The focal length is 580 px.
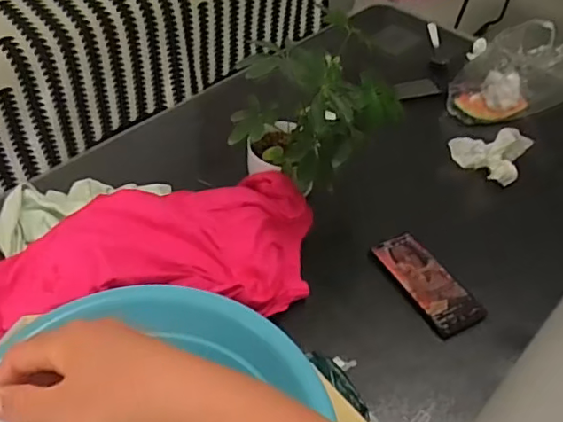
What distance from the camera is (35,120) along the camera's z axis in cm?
133.6

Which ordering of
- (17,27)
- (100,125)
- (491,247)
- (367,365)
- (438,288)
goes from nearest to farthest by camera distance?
1. (367,365)
2. (438,288)
3. (491,247)
4. (17,27)
5. (100,125)

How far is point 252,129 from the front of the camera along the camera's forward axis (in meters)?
0.777

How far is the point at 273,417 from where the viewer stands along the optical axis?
0.263 meters

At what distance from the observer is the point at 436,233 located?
97.0cm

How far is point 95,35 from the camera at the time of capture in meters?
1.351

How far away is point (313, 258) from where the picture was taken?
938 millimetres

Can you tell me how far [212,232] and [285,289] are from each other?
0.393ft

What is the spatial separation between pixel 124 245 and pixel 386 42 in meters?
0.789

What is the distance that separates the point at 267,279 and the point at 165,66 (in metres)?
0.972

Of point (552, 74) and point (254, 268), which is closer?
point (254, 268)

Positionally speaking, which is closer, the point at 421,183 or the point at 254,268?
the point at 254,268

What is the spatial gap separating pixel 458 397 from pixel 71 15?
1142 mm

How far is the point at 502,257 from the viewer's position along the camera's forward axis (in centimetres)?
93.1

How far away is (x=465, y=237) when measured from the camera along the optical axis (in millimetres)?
952

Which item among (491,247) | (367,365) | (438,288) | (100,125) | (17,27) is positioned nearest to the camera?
(367,365)

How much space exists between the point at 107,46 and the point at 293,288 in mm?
920

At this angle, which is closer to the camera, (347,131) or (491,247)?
(347,131)

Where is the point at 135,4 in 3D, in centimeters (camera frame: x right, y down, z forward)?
(-35.2, -49.6, 138.2)

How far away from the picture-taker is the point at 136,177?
1039mm

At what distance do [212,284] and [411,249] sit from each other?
0.297 m

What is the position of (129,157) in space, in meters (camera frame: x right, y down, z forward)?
(-0.272, -0.096, 1.022)

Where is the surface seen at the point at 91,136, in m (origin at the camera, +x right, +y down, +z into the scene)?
(-0.490, -0.193, 1.476)
